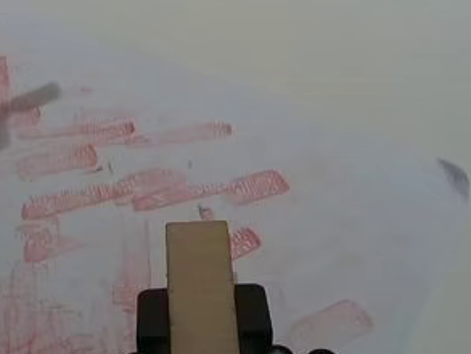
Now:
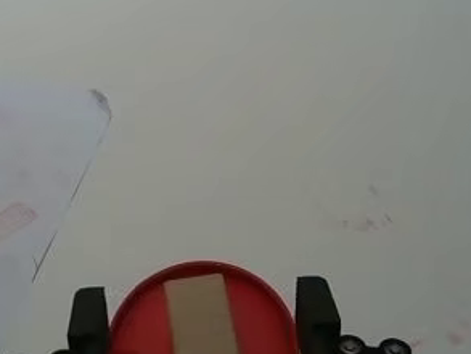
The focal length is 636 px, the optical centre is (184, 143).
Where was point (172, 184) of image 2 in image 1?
out of view
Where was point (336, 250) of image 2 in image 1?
out of view
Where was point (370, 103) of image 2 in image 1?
out of view
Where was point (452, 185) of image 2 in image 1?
out of view
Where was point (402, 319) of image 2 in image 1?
out of view
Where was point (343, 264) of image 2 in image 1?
out of view
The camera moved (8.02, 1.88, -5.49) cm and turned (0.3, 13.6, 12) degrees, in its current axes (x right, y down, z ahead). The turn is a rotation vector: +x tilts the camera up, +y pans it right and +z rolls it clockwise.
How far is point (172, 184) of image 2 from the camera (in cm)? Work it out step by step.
In image 1: out of view, so can't triangulate
Estimated depth: about 26.7 cm
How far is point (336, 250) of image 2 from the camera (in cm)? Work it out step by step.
In image 1: out of view, so can't triangulate
Estimated depth: about 23.9 cm
